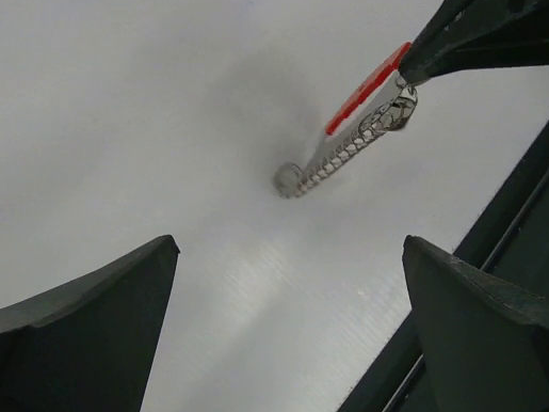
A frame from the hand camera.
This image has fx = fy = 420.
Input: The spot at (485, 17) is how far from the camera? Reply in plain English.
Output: Seen from the camera, the spot at (485, 17) lies at a depth of 16 cm.
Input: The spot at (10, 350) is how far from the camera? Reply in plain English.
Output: Seen from the camera, the spot at (10, 350) lies at a depth of 7 cm.
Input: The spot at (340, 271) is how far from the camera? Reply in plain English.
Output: Seen from the camera, the spot at (340, 271) lies at a depth of 35 cm.
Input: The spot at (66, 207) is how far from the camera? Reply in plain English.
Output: Seen from the camera, the spot at (66, 207) lies at a depth of 33 cm.
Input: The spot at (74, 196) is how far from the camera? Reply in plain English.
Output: Seen from the camera, the spot at (74, 196) lies at a depth of 33 cm.
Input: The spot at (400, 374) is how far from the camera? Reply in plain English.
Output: Seen from the camera, the spot at (400, 374) lies at a depth of 34 cm.
